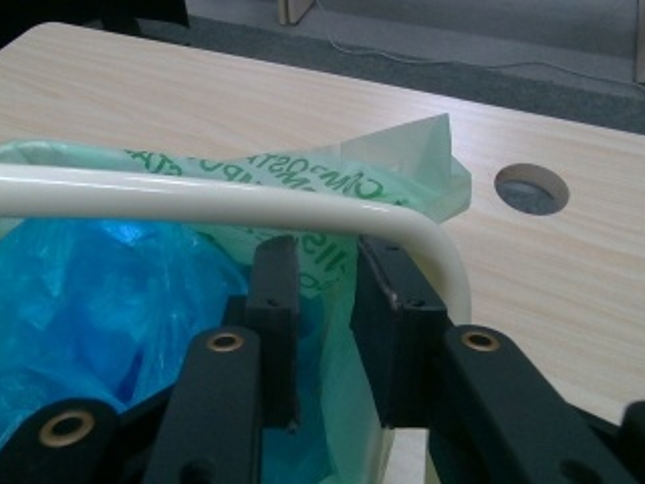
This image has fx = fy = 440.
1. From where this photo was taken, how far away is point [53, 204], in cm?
6.6 cm
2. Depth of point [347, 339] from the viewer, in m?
0.113 m
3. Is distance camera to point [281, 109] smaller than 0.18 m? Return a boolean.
False
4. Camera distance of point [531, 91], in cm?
140.5 cm
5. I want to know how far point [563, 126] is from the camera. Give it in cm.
36.2 cm
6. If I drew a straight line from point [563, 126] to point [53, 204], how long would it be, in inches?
15.2 in
